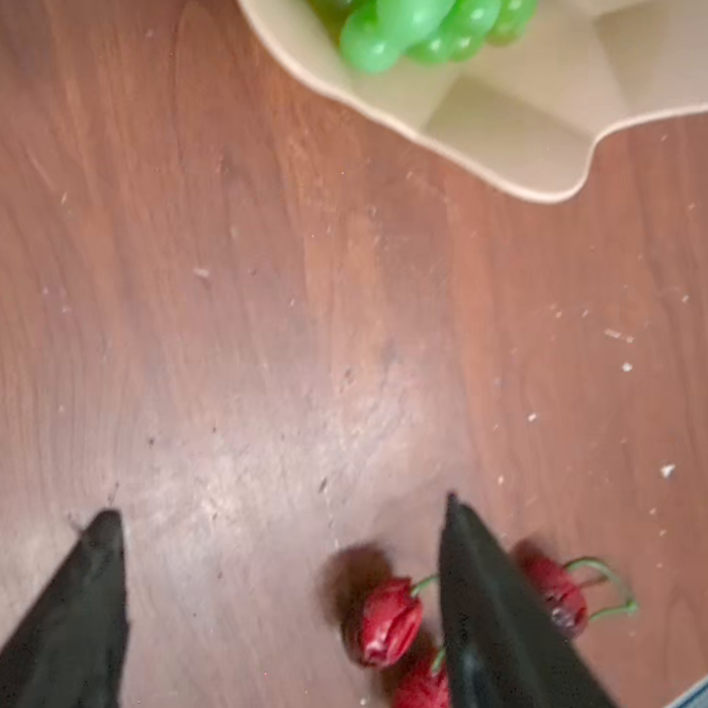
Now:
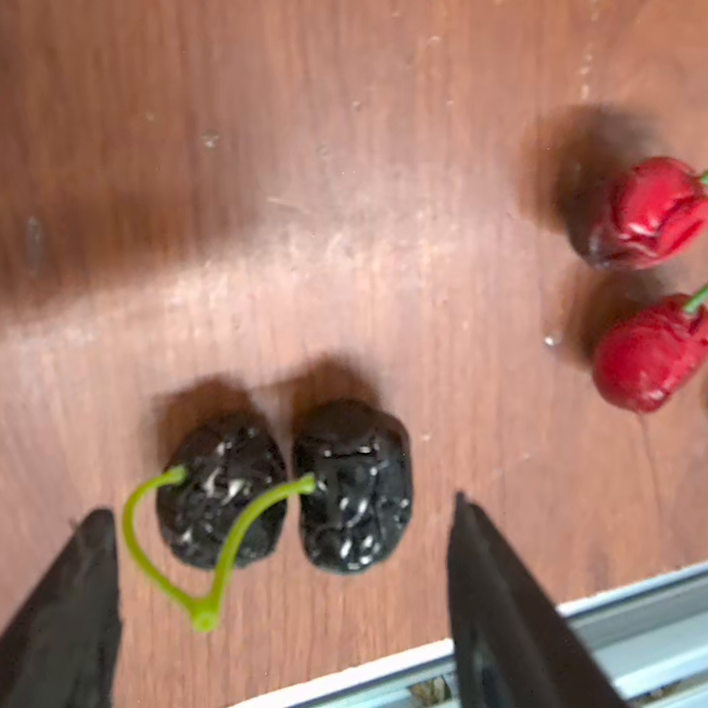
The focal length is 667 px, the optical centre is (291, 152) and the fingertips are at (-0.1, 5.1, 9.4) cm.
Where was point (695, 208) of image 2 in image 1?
[407, 618]
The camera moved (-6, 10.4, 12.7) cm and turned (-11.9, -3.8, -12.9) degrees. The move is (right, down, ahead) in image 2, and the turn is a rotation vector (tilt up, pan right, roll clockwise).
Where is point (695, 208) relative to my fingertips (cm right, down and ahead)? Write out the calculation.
Match in image 1: (407, 618)
Lens distortion: small
With the camera's turn undone = (407, 618) rotated by (11.9, 3.8, 12.9) degrees = (355, 456)
Parallax in x = 355 - 695 = -340 px
Pixels from centre = 355 - 291 = 64 px
Depth = (focal length * move right - pixels from centre * move ahead) / parallax = (667 * (-6) - 64 * 12.7) / (-340) = (-4002 - 812.8) / (-340) = -4814.8 / (-340) = 14.2 cm
Right of the camera = (x - centre x) * depth / focal length = (695 - 291) * 14.2 / 667 = 8.6 cm
Down from the camera = (y - centre y) * depth / focal length = (208 - 152) * 14.2 / 667 = 1.2 cm
Offset = (right, down, depth) - fingertips = (8.6, 1.2, 14.2) - (-0.1, 5.1, 9.4) = (8.7, -3.9, 4.8) cm
Would closing now pinch that exact spot? no
